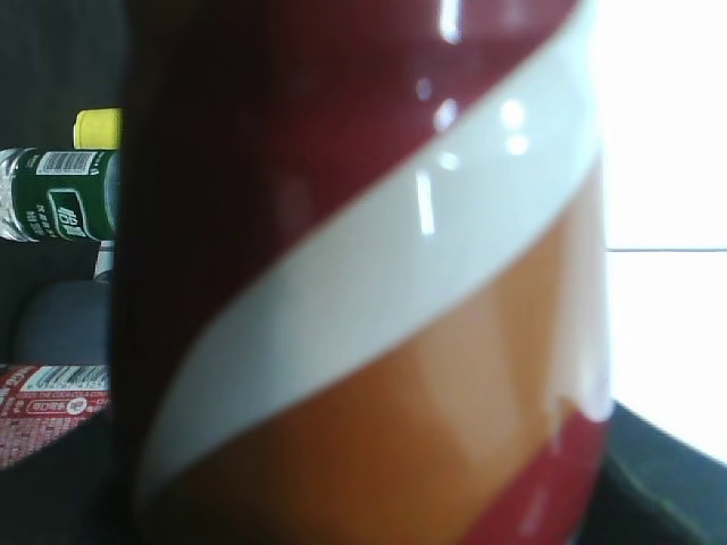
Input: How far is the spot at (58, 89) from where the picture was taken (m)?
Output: 0.360 m.
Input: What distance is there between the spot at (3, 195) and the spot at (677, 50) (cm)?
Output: 62.4 cm.
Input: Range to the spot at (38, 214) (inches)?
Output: 11.1 in.
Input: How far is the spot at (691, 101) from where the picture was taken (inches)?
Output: 23.4 in.
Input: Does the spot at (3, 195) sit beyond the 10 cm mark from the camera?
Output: Yes.
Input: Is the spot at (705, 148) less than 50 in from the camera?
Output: Yes.
